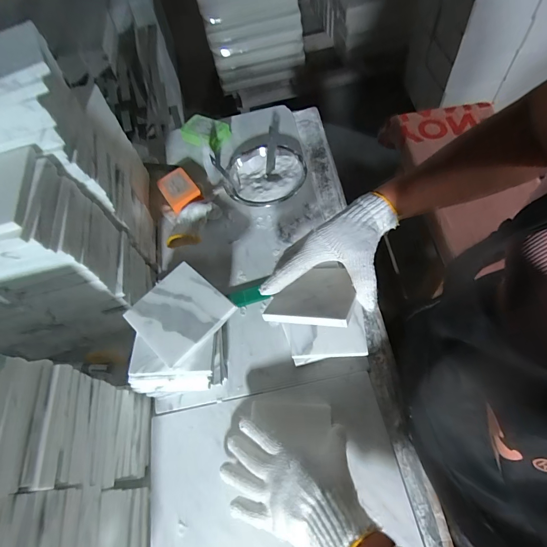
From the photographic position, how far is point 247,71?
6.566 feet

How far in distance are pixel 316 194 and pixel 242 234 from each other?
16.0 centimetres

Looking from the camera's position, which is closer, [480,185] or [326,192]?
[480,185]

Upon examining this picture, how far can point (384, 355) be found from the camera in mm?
480

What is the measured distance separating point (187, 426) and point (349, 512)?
0.777ft

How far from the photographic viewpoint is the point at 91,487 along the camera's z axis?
1.083ft

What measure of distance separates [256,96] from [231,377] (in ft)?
7.19

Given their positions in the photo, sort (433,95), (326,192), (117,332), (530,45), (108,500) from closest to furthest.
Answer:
1. (108,500)
2. (117,332)
3. (326,192)
4. (530,45)
5. (433,95)

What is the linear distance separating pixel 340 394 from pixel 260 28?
79.90 inches

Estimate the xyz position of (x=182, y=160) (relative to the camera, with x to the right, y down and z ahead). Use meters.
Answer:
(-0.192, -0.239, 0.715)

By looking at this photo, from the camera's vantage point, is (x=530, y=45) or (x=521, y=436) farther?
(x=530, y=45)

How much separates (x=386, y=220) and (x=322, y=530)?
1.045 feet

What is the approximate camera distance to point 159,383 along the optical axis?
419 millimetres

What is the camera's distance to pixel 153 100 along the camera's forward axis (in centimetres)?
154.0

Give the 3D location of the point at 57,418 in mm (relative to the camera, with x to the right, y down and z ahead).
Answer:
(-199, 133, 310)

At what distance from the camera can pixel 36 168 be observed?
33.7 centimetres

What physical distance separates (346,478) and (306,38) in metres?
2.83

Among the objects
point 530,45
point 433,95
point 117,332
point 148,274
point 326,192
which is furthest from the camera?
point 433,95

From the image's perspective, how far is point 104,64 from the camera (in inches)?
55.58

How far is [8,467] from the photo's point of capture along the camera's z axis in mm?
253

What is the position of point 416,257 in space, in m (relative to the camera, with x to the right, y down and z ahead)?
(0.538, -0.061, 1.275)

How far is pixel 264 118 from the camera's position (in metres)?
0.75

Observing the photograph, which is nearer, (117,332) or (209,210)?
(117,332)
